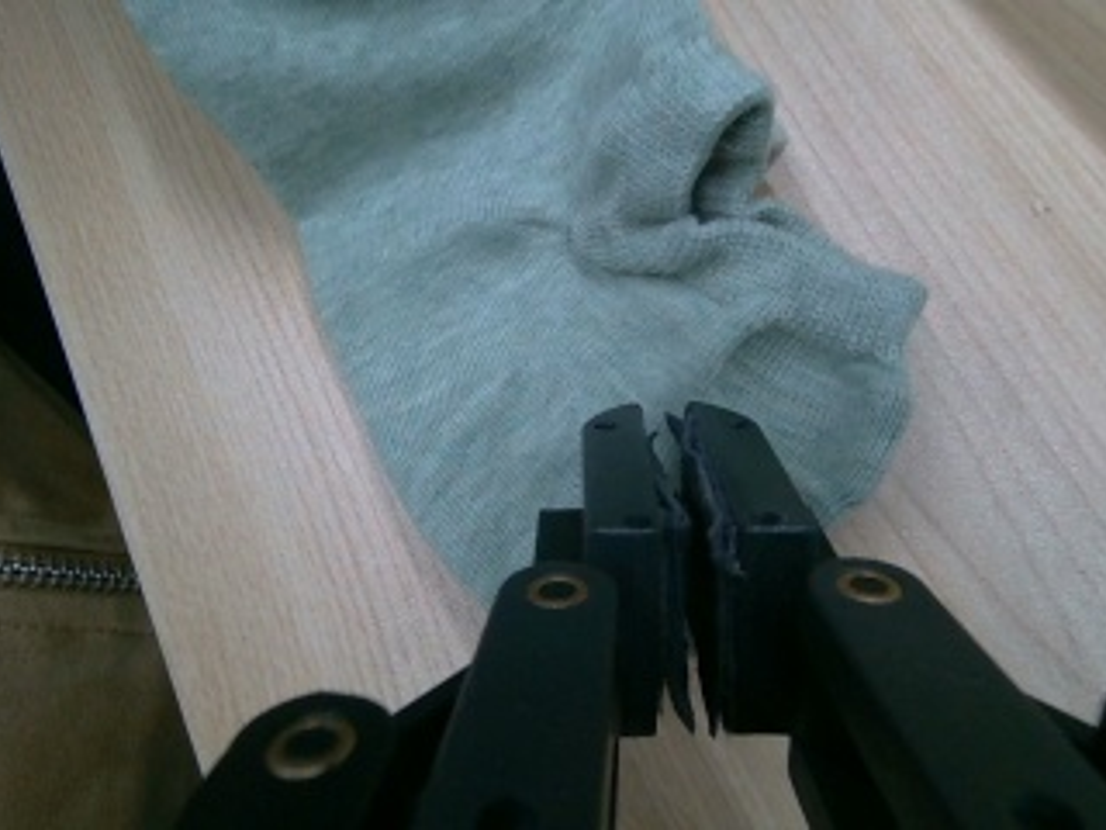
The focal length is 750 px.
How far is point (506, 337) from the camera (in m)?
0.114
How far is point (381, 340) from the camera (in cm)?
11.8
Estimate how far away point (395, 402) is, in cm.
11.4
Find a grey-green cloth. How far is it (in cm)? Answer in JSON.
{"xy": [506, 150], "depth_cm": 13.0}
